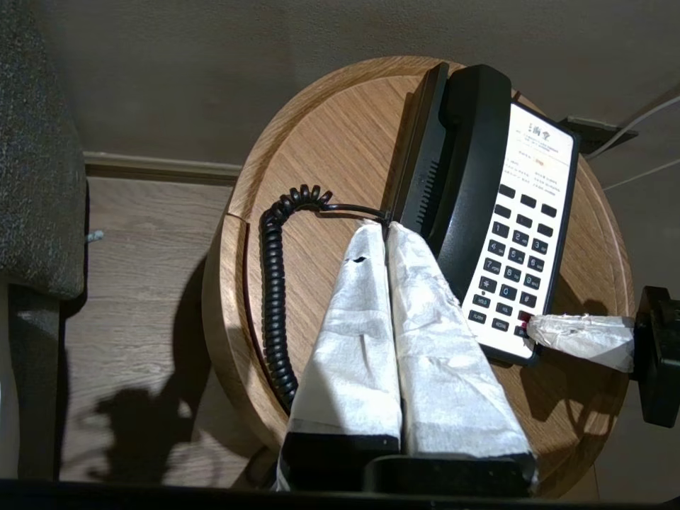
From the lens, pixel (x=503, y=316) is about 0.36 meters away.
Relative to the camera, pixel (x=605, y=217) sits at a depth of 0.47 meters.
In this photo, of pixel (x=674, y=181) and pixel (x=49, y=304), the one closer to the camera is pixel (x=49, y=304).
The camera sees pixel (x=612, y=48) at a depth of 0.55 meters.
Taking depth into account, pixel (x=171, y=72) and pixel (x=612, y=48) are 0.52 meters apart.
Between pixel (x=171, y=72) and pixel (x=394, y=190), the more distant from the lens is pixel (x=171, y=72).
